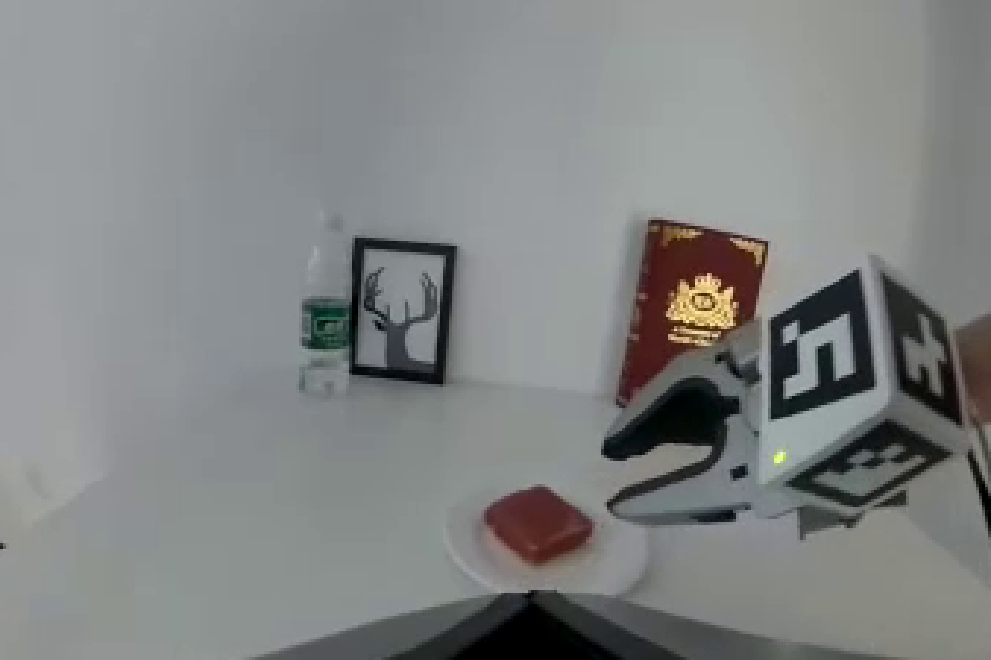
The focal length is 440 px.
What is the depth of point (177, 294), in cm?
63.8
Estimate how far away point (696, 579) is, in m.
0.298
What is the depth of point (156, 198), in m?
0.594
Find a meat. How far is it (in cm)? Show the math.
Pixel: (532, 523)
Edges: (502, 498), (571, 553)
Apparent size = √((571 - 502)² + (553 - 498)²) = 88 px
True size ≈ 6.7 cm
Depth = focal length × true size / apparent size = 440 × 6.7 / 88 = 33.5 cm
